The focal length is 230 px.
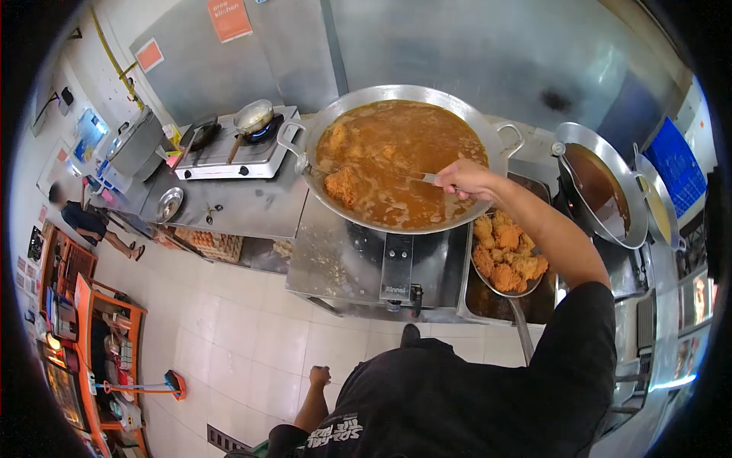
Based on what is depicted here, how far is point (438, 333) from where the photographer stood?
4.446 ft

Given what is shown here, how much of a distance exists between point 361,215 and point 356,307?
3.534 feet

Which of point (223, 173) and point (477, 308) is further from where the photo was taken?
point (223, 173)

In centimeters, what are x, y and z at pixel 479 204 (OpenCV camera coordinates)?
(25.8, -5.1, 50.0)

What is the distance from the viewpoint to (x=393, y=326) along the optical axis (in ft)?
4.54

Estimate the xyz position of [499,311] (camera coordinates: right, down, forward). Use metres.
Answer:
(0.399, 0.259, 0.598)

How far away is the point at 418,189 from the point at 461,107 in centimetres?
35.8

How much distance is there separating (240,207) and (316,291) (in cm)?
55.9

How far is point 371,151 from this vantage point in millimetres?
598

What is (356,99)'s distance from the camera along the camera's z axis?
68.3cm

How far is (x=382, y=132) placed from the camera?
0.63 metres

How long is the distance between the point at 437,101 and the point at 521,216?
533 mm

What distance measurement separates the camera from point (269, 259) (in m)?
1.47

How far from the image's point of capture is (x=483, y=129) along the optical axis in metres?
0.58

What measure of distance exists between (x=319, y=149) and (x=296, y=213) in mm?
478

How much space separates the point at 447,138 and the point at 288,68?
793 millimetres

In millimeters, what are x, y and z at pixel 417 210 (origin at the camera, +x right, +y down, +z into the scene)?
(107, -35, 510)

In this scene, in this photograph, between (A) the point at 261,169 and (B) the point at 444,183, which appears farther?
(A) the point at 261,169

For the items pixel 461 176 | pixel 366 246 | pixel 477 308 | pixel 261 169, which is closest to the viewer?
pixel 461 176

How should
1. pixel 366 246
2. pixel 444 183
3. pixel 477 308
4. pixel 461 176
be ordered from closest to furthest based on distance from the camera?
pixel 461 176
pixel 444 183
pixel 477 308
pixel 366 246

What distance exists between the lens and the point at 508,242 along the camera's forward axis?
622 mm

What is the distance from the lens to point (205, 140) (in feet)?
3.11
